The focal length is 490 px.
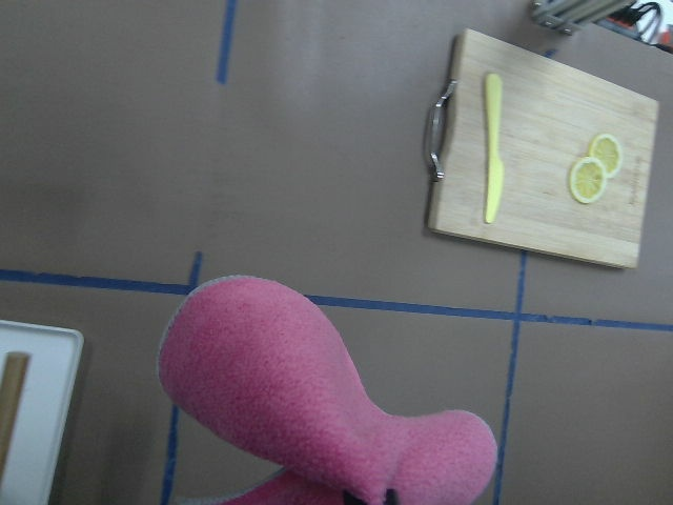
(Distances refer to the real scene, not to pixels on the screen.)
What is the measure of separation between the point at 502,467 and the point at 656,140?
51.4cm

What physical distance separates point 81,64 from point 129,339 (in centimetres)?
25.7

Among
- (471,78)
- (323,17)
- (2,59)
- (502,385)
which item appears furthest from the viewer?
(502,385)

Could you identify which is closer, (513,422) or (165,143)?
(165,143)

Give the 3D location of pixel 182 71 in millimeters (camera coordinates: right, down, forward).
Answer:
(-150, -179, 476)

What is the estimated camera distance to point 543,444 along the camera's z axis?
2.111ft

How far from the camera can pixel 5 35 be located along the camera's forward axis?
42.4 centimetres

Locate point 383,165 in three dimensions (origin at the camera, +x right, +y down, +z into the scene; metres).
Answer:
(0.052, -0.102, 0.555)

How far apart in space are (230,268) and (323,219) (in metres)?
0.112

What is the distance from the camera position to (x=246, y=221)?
19.73 inches

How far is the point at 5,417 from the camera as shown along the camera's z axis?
1.096 ft

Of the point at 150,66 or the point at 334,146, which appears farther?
the point at 334,146

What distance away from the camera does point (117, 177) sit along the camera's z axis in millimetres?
457

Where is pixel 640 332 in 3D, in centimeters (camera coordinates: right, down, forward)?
(43.9, 11.2, 70.5)

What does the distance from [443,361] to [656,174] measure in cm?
43.6

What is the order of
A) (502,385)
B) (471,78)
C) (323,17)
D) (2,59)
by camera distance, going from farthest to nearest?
1. (502,385)
2. (471,78)
3. (323,17)
4. (2,59)

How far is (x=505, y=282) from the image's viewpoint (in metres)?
0.618

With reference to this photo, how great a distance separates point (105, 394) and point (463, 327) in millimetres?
398

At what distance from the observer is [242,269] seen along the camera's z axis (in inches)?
19.71

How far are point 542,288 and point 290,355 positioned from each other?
1.773 ft

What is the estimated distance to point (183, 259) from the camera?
1.574 ft

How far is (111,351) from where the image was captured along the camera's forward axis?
45.8cm

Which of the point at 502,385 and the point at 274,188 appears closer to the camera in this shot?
the point at 274,188
